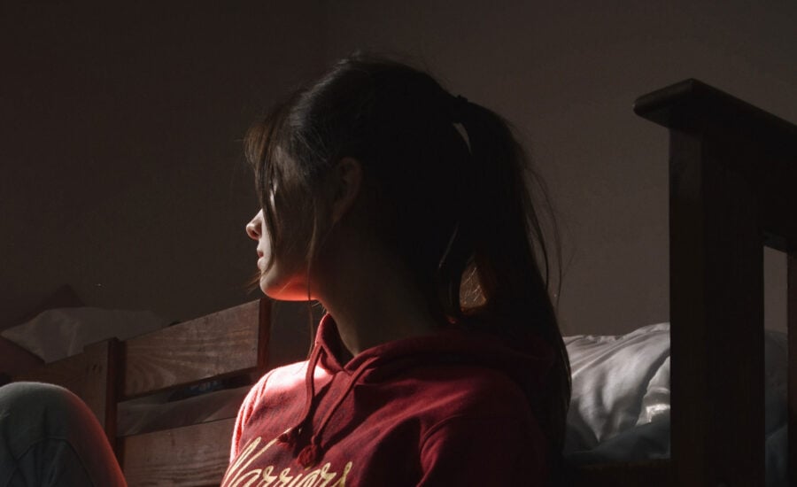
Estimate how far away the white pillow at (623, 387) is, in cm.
97.6
